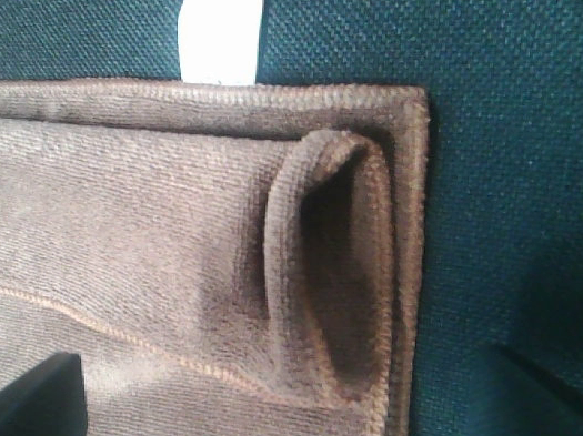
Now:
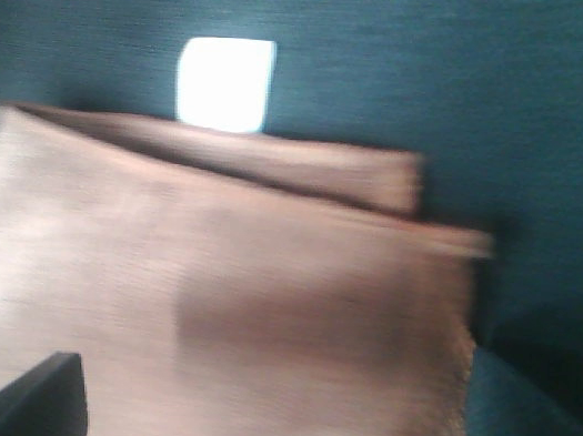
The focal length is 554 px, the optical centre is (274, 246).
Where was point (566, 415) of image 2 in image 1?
on the gripper
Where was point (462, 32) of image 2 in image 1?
out of view
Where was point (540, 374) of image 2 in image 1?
on the gripper
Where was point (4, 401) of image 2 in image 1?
on the gripper
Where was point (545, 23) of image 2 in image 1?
out of view
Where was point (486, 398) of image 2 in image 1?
on the gripper
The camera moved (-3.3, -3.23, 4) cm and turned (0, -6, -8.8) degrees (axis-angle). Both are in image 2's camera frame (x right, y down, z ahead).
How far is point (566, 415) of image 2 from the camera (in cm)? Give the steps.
Same point in image 1: it moves with the camera, so can't triangulate
Depth ≈ 8.8 cm
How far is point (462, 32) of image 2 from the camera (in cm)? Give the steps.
Same point in image 1: out of view, so can't triangulate
Depth ≈ 11.9 cm
